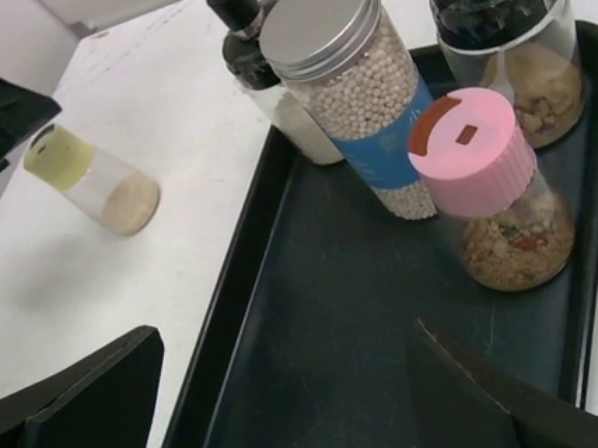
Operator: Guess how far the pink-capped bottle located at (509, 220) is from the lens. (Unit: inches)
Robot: approx. 10 in
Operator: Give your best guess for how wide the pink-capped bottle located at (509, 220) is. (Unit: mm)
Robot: approx. 45 mm
